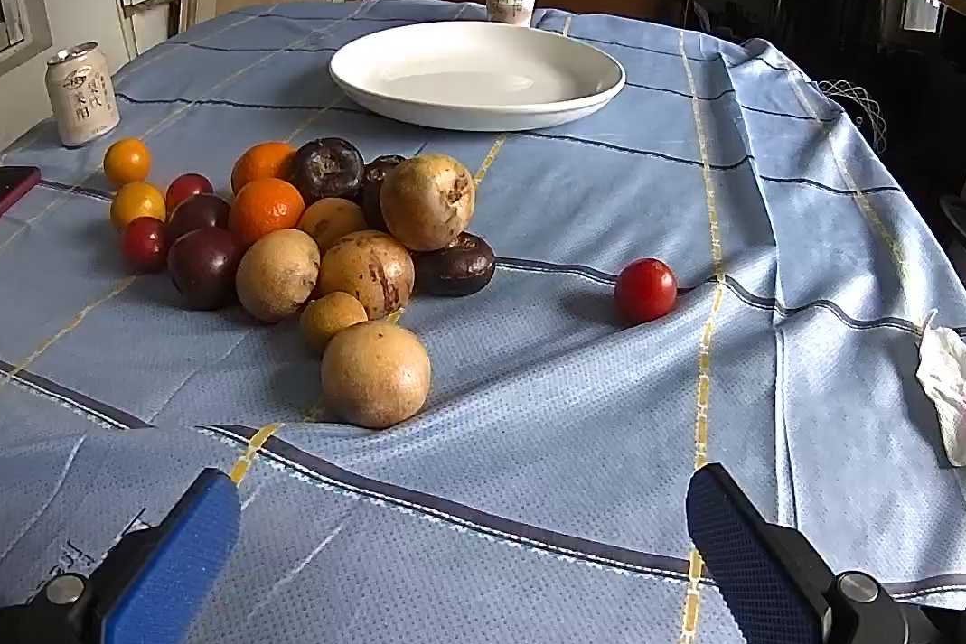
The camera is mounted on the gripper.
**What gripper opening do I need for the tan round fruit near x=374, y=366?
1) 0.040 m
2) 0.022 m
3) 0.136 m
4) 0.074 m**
1

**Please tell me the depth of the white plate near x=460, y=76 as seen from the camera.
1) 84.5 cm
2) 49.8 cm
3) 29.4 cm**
2

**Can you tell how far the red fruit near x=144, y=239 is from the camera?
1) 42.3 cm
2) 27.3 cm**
2

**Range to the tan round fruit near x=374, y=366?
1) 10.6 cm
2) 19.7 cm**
2

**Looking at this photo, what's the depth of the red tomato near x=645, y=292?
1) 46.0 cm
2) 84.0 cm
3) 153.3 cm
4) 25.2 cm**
4

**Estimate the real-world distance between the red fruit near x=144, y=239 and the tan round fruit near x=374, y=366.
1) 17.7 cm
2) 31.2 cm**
1

